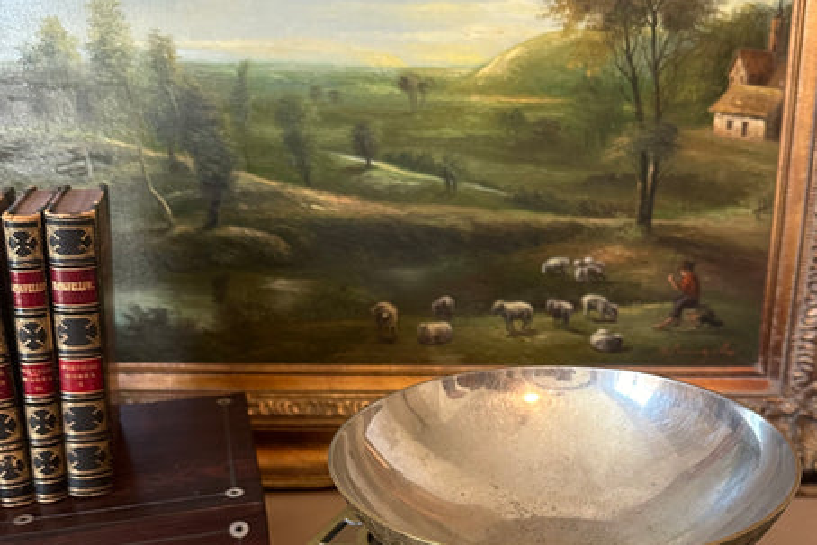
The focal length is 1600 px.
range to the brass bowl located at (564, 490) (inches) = 26
